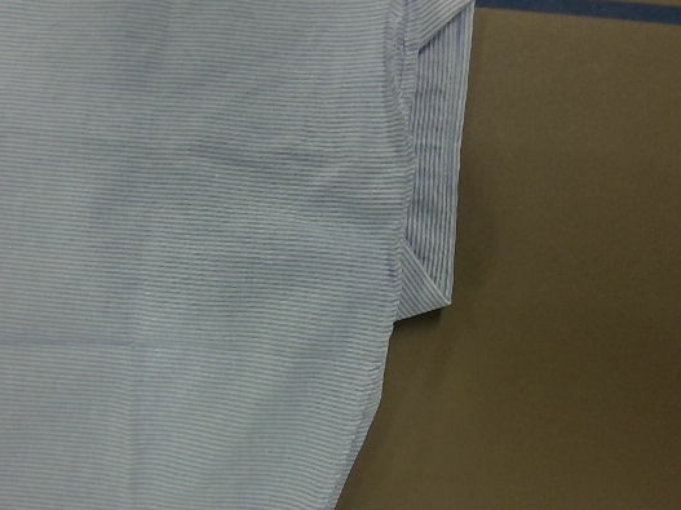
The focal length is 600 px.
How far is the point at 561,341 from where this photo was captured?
309 mm

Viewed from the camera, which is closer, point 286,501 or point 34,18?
point 286,501

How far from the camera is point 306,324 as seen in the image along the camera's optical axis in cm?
30.6

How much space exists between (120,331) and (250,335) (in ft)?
0.216

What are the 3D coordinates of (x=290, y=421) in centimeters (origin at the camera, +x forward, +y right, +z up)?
(30.4, -2.6, -8.5)

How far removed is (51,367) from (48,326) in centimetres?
2.1

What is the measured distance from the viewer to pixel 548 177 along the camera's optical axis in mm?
315

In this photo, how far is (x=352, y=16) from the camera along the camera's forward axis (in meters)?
0.322

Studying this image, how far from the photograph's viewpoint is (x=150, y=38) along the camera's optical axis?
0.321 metres

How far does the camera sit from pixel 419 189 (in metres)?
0.314

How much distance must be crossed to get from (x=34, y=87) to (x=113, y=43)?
0.049 meters

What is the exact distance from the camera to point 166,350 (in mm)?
307

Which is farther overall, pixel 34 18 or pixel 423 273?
pixel 34 18

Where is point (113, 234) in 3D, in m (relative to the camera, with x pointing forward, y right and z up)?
(0.310, -0.118, 0.011)

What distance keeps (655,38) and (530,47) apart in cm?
6.6

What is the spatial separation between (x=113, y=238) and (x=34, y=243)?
4.4 centimetres

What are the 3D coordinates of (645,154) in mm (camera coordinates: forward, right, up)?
(313, 160, 53)

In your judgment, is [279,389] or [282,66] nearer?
[279,389]

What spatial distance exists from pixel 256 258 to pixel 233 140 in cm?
6.5

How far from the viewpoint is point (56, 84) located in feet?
1.052

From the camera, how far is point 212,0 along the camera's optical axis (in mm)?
325
